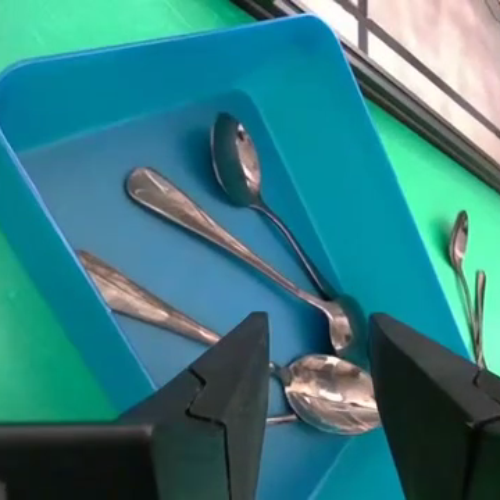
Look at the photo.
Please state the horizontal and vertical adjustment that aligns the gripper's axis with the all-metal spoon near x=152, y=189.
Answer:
left: 7.3cm and up: 0.9cm
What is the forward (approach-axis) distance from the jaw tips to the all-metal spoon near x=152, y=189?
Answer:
12.4cm
